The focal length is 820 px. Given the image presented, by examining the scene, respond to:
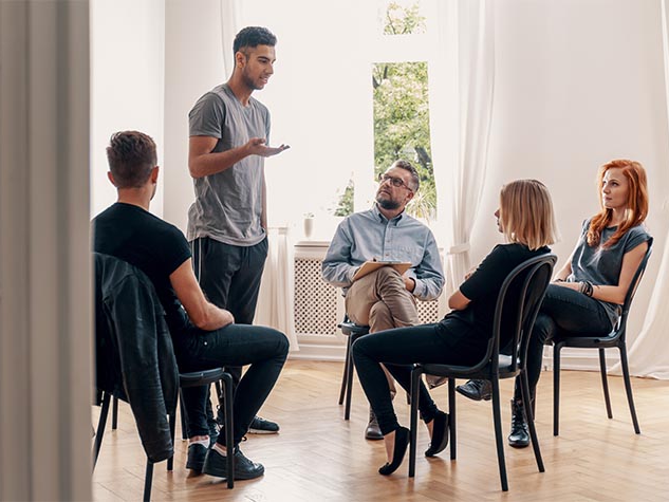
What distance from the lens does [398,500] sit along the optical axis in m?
2.61

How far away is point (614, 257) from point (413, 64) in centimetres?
258

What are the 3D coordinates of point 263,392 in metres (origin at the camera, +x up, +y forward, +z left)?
(-0.48, 2.80, 0.24)

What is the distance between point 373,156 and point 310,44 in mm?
889

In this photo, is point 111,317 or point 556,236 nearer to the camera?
point 111,317

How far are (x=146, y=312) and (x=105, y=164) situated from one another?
2771 mm

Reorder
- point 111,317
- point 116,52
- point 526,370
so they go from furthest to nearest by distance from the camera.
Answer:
point 116,52, point 526,370, point 111,317

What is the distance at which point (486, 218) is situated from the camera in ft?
17.5

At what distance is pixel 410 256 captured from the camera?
150 inches

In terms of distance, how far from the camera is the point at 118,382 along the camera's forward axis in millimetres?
2369

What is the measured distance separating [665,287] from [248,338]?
3120 millimetres

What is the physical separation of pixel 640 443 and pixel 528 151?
2.40m

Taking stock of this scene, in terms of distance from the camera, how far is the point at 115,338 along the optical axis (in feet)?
7.60

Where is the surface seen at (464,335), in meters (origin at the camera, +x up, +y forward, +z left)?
(-0.29, 2.78, -0.44)

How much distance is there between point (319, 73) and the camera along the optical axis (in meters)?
5.69

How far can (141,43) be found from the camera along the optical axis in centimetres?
542

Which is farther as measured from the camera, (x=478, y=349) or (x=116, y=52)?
(x=116, y=52)

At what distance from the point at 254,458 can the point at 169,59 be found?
11.5 ft

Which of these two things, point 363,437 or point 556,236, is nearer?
point 556,236

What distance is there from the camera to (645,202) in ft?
11.7

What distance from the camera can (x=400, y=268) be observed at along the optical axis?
352cm

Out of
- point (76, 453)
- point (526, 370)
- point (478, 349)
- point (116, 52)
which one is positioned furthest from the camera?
point (116, 52)

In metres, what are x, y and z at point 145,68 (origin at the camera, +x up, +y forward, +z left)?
(1.22, 5.49, 1.26)
